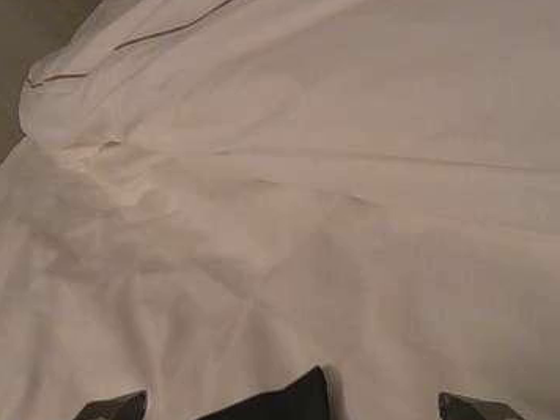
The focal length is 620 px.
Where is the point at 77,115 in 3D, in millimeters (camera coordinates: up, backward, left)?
(127, -843, 274)

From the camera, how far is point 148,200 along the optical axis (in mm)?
670

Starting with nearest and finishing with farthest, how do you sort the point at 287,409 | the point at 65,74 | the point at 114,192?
the point at 287,409 < the point at 114,192 < the point at 65,74

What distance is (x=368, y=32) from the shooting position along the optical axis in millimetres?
351

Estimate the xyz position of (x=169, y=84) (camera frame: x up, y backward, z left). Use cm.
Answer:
(11.0, -55.2, 9.8)

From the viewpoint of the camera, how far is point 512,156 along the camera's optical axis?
0.263 metres

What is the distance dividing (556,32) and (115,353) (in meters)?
0.351

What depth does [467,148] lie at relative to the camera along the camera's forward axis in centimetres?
28.2

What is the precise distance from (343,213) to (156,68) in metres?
0.273

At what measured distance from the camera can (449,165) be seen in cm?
28.9

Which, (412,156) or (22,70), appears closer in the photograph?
(412,156)

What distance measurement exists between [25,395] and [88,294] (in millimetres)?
100

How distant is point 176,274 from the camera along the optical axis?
0.498m

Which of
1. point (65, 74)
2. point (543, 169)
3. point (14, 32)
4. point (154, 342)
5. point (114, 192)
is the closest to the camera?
point (543, 169)

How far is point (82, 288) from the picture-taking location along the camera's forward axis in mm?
551

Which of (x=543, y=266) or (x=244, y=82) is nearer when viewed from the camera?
(x=543, y=266)

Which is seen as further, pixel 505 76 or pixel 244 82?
pixel 244 82

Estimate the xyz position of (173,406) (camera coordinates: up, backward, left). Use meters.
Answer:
(-0.118, -0.359, 0.063)

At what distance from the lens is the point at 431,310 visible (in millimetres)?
284

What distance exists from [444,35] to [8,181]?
104.7 cm

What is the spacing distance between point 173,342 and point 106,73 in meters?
0.403

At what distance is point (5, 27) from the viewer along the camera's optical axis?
3113 mm

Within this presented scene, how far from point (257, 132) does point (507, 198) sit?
0.211 meters
